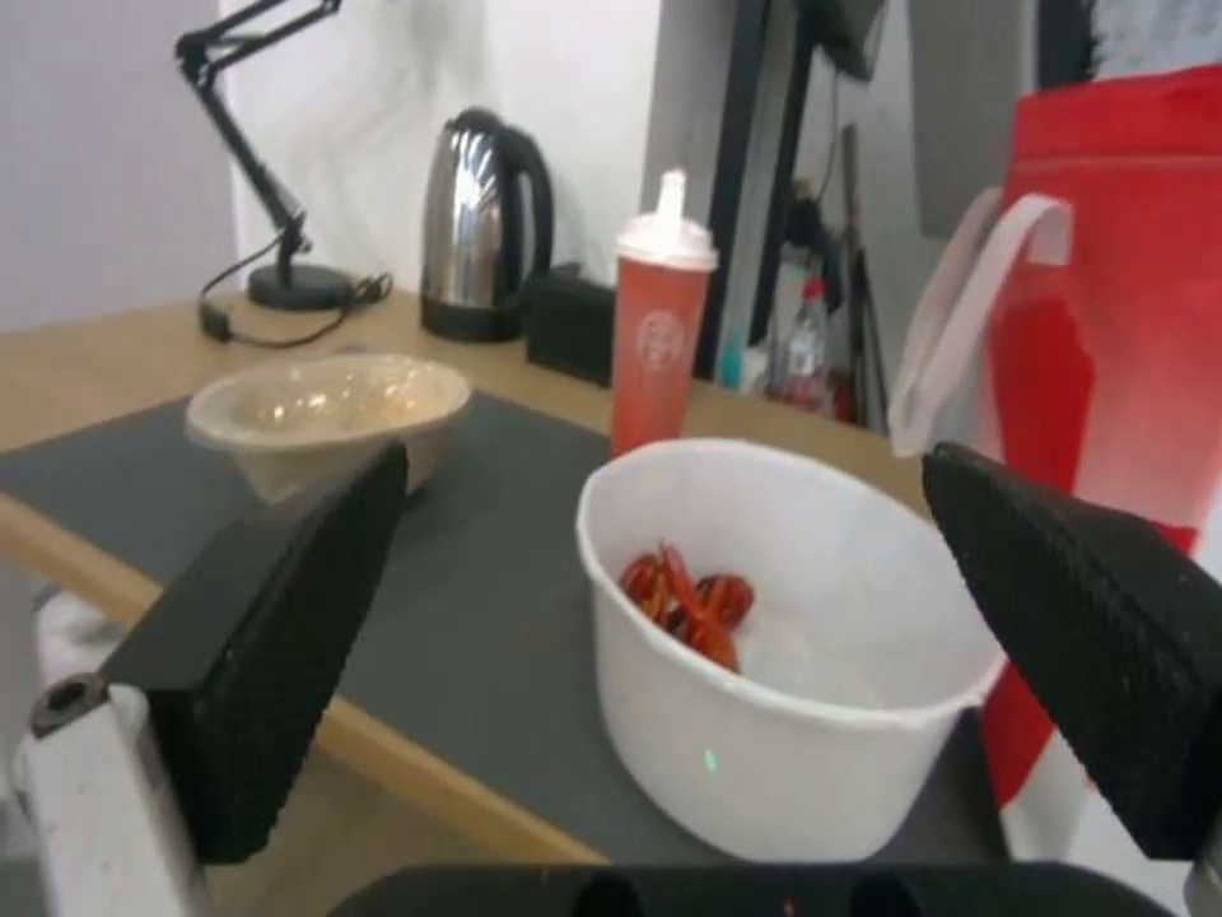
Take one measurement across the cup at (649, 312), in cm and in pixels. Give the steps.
Real span ≈ 7.2 cm
Endpoints: (615, 311), (701, 315)
Span in pixels = √((701 − 615)² + (315 − 311)²) = 86 px
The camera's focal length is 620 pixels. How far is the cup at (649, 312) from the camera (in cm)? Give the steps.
Distance from the camera = focal length × real span ÷ span in pixels = 620 × 7.2 ÷ 86 = 51.9 cm
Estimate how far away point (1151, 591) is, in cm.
7.5
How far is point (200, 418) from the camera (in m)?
0.427
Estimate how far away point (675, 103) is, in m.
0.921
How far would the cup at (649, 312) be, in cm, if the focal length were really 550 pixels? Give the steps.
Distance from the camera = focal length × real span ÷ span in pixels = 550 × 7.2 ÷ 86 = 46.0 cm
